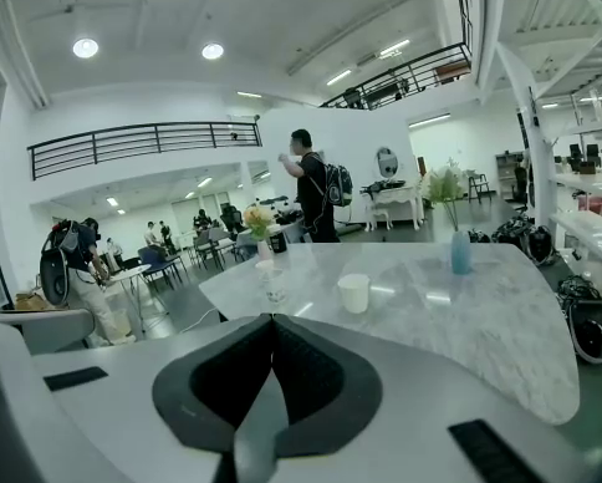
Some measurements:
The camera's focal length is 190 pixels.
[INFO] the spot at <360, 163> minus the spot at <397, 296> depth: 3.09 m
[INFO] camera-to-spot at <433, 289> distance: 0.44 m
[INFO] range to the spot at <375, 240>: 3.04 m
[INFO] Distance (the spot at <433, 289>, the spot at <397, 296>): 0.10 m
